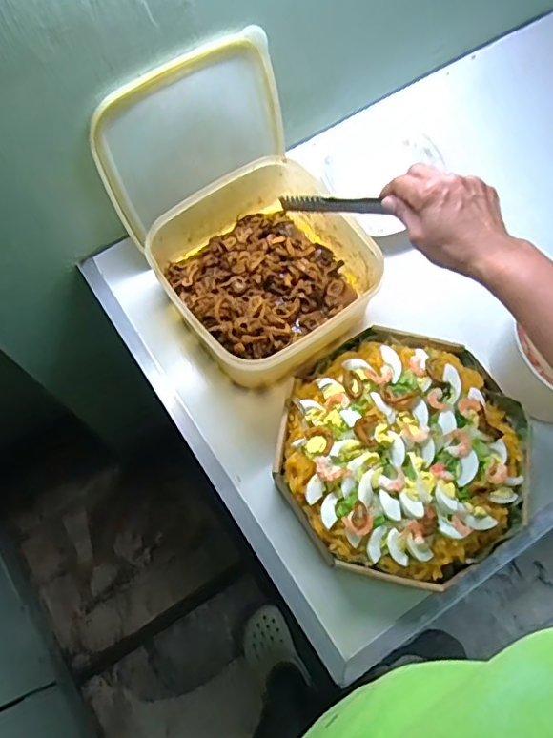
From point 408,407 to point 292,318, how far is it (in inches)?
6.89

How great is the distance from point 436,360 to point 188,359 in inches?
11.04

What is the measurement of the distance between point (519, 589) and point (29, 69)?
1.296m

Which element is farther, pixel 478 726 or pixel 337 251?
pixel 337 251

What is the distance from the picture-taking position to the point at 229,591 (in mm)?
1207

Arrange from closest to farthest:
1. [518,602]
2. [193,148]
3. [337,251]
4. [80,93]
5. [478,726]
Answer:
[478,726]
[80,93]
[193,148]
[337,251]
[518,602]

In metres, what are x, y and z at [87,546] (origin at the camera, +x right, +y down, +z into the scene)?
(-0.427, 0.401, 1.254)

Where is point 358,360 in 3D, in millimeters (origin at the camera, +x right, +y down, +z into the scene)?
(88, -9, 599)

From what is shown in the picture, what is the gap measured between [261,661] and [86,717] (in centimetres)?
36.0

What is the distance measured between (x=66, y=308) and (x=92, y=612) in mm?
736

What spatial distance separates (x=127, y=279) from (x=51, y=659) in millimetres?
851

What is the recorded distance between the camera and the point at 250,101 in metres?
0.614

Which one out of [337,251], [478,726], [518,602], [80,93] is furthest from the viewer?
[518,602]

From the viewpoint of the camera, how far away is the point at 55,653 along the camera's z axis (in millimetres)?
1133

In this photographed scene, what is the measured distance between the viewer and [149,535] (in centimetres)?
125.7

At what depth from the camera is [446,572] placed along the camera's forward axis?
542mm

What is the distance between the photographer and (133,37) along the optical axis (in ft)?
1.625

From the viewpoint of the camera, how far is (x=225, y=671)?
3.856 ft

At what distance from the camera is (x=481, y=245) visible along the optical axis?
44.5 cm

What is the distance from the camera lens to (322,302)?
0.662 metres

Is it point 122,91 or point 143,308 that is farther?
point 143,308

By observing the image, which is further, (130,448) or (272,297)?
(130,448)

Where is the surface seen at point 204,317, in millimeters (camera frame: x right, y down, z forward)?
(-80, -57, 621)
